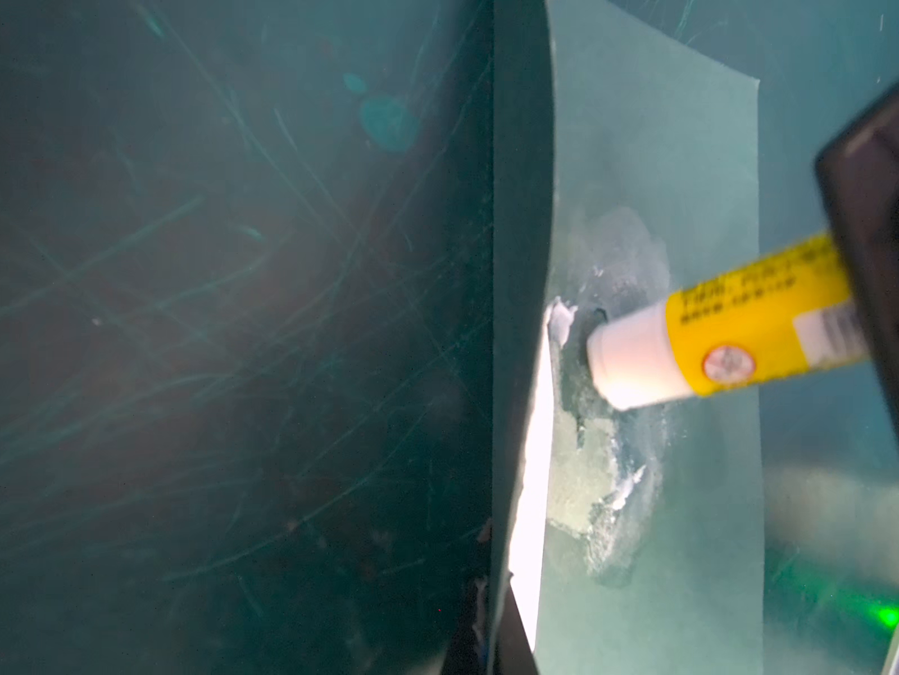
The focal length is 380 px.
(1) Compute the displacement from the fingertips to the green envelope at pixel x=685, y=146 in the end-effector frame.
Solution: right by 6.5cm, up by 9.0cm, forward by 7.8cm
